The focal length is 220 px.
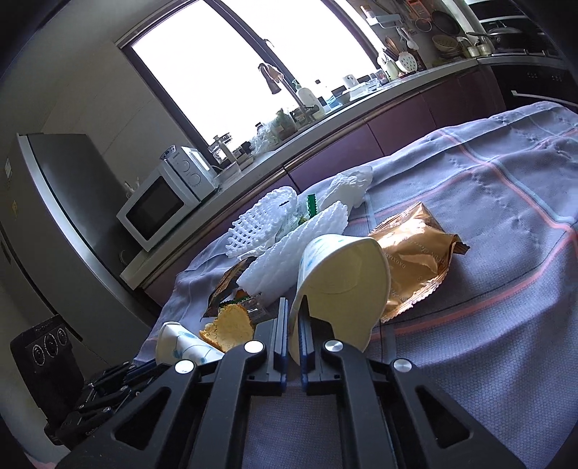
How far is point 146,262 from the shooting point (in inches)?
27.69

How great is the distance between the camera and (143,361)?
29.9 centimetres

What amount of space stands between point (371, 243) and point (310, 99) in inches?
47.87

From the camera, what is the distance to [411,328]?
4.83 inches

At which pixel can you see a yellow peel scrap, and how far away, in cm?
(228,325), 19.4 cm

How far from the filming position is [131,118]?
887mm

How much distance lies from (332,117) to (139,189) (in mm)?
815

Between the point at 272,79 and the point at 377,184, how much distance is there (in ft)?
2.85

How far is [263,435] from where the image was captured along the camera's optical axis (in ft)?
0.38

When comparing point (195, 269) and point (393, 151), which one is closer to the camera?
point (195, 269)

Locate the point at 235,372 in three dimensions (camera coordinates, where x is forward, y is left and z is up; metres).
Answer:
(0.065, 0.018, -0.041)

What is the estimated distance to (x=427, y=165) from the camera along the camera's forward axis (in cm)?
24.1

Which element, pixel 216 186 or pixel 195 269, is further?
pixel 216 186

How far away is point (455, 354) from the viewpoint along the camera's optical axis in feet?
0.29

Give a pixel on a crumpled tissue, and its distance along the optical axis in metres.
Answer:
[350,188], 0.269 metres

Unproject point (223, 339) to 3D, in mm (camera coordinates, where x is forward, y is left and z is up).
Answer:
(186, 60, -83)

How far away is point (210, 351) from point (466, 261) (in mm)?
211

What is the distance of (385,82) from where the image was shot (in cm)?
106.7

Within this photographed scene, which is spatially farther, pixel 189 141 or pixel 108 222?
pixel 189 141

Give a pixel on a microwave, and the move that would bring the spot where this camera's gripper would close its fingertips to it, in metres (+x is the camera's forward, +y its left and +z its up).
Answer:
[163,206], offset (0.693, 0.537, 0.220)
